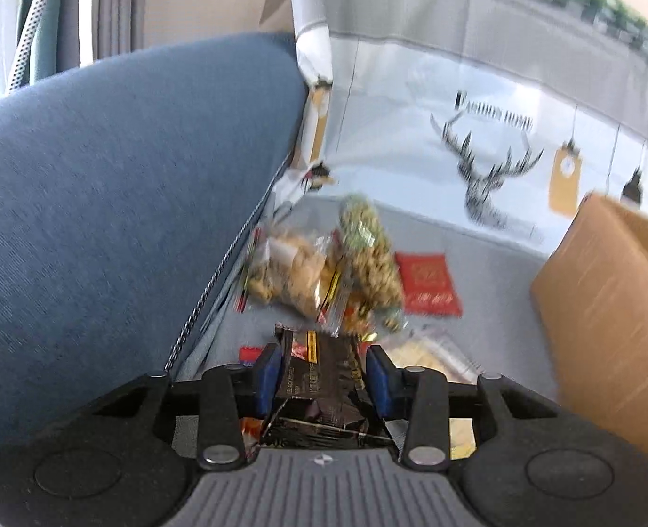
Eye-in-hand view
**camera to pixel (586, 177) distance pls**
45.4 centimetres

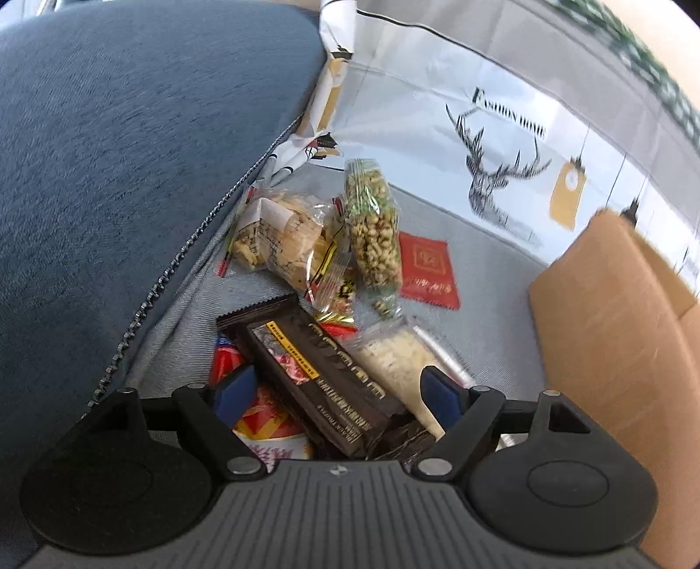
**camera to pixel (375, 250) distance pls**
19.2 centimetres

